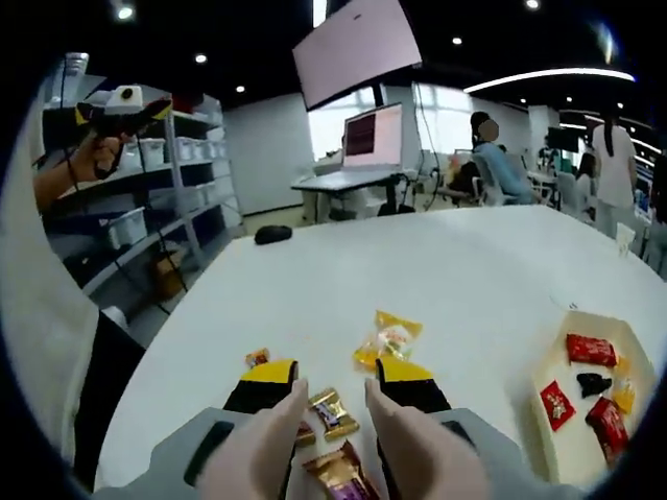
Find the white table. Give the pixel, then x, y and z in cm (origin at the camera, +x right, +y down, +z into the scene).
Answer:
(490, 270), at (24.2, 3.0, 27.9)

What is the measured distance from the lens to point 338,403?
142 millimetres

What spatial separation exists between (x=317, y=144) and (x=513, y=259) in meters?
4.458

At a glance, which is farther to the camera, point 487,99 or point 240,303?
point 487,99

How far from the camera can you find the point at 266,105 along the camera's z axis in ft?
12.341

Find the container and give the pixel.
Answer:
[571, 455]

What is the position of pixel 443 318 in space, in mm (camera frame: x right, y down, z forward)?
(122, 76, 215)

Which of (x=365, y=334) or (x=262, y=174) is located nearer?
(x=365, y=334)

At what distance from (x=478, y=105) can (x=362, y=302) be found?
20.035 feet

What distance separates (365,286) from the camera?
299 mm

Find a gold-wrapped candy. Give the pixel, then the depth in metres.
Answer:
(333, 410), 0.136 metres

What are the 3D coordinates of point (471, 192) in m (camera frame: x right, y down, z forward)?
(1.426, -0.610, 1.923)

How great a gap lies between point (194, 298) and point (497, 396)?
0.433m

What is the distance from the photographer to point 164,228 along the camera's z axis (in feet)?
4.838

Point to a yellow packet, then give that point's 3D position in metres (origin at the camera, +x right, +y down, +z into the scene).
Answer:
[388, 337], at (0.050, 0.080, 0.186)

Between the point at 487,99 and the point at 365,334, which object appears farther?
the point at 487,99

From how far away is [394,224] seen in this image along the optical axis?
521mm

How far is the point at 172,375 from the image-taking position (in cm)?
17.1

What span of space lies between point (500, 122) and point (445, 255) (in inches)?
248.17

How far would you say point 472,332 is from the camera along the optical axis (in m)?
0.187

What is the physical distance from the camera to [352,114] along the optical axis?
3928 millimetres
